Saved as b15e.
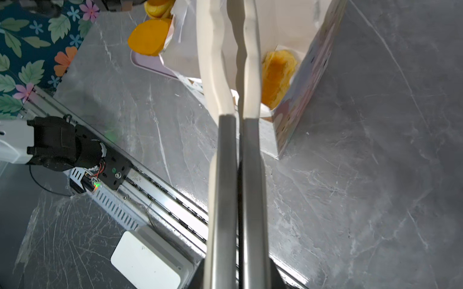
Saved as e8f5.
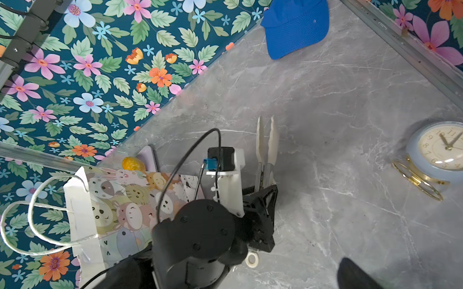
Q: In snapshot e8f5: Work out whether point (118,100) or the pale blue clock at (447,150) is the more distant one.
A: point (118,100)
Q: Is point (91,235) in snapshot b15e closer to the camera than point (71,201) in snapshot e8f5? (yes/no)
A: no
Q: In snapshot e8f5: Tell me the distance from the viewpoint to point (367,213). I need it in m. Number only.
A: 0.342
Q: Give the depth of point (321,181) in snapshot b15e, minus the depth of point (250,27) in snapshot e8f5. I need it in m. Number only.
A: -0.322
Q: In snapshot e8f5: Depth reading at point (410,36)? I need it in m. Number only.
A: 0.443
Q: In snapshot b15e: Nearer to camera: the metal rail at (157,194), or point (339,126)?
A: point (339,126)
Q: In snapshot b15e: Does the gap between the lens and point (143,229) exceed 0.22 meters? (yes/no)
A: yes
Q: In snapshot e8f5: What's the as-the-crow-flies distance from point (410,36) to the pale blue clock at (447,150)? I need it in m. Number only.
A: 0.294
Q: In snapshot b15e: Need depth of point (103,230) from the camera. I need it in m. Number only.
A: 0.461
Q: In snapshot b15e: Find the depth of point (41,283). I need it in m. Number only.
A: 0.474
